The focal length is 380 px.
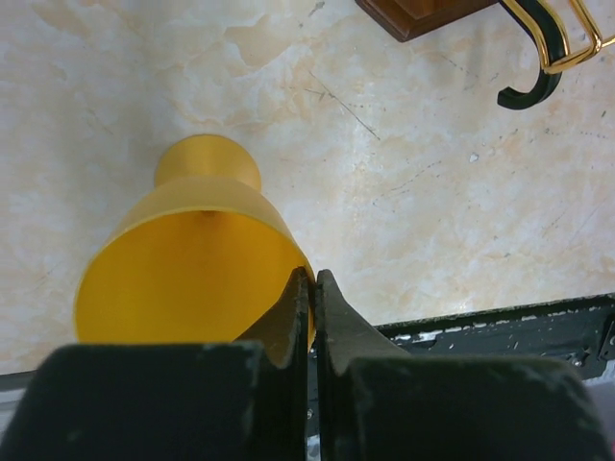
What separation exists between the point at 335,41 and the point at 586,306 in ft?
1.39

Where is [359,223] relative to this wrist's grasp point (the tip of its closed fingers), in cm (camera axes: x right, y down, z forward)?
(3.9, -2.6, 17.1)

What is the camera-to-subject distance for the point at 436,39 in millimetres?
277

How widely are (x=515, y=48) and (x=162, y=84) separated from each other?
0.27m

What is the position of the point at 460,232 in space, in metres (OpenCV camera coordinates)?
(0.140, 0.002, 0.352)

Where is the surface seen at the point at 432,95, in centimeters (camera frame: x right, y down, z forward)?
(9.5, -10.6, 29.3)

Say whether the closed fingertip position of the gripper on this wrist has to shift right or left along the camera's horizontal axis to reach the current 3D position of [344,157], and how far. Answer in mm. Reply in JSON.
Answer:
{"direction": "right", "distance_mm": 24}

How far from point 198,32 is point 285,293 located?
199 millimetres

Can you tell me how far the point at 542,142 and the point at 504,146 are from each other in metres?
0.04

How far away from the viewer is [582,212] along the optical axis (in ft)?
1.26

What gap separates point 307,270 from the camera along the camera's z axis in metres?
0.14

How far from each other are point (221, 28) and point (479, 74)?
0.656ft

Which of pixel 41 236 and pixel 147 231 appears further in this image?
pixel 41 236

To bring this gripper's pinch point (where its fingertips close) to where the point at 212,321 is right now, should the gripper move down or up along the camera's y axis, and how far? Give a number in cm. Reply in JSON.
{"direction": "down", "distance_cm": 2.4}

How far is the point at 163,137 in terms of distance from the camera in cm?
25.5

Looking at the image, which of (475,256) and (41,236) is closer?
(41,236)

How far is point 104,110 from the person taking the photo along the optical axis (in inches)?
9.42

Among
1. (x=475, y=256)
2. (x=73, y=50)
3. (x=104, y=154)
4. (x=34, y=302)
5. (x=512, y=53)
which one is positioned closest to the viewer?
(x=73, y=50)

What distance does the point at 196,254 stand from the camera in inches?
7.56

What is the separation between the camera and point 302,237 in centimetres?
31.2

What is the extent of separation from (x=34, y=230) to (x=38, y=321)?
0.07 meters

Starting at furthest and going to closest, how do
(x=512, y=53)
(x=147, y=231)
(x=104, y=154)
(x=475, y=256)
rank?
(x=475, y=256)
(x=512, y=53)
(x=104, y=154)
(x=147, y=231)

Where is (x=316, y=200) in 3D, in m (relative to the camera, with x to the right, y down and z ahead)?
(0.003, -0.025, 0.302)

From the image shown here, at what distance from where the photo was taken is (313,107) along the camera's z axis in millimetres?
273

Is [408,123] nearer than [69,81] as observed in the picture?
No

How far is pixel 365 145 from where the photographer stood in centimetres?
29.5

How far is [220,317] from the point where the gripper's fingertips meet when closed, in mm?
58
